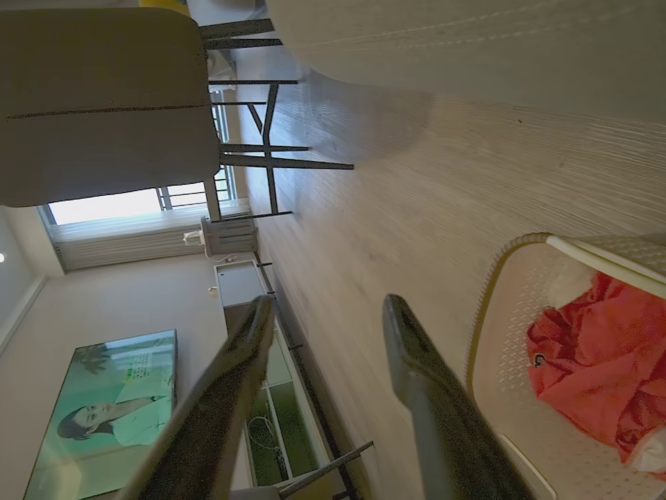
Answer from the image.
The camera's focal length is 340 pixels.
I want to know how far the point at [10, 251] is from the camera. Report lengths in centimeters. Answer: about 319.7 cm
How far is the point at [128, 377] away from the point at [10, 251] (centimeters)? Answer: about 214.1 cm
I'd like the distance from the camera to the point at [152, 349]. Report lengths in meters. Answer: about 2.531 m
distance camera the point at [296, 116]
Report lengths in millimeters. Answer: about 1509 mm
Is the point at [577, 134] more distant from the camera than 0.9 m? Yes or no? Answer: no
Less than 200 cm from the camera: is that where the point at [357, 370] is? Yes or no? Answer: yes
